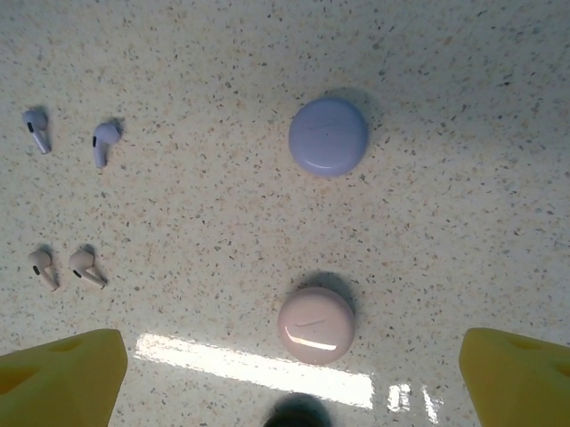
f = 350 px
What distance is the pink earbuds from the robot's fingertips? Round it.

22cm

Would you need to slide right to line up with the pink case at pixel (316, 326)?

yes

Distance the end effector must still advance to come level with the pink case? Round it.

9cm

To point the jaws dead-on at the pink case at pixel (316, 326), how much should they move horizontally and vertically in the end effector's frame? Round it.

right by 2cm, then down by 8cm

